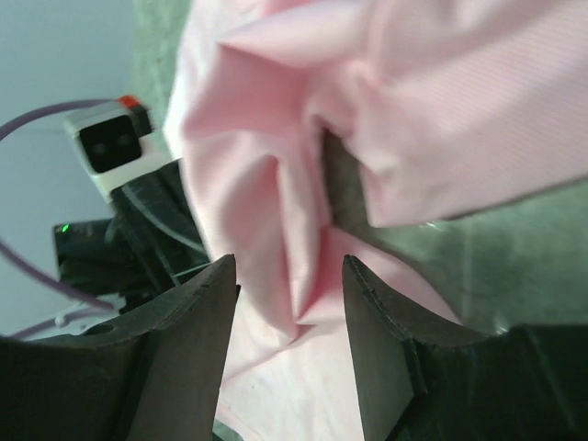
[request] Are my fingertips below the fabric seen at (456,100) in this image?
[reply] Yes.
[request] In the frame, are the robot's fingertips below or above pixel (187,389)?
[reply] The robot's fingertips appear above pixel (187,389) in the frame.
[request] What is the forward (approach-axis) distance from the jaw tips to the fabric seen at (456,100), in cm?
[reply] 3.8 centimetres in the pointing direction.
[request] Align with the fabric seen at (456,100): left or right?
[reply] Right!
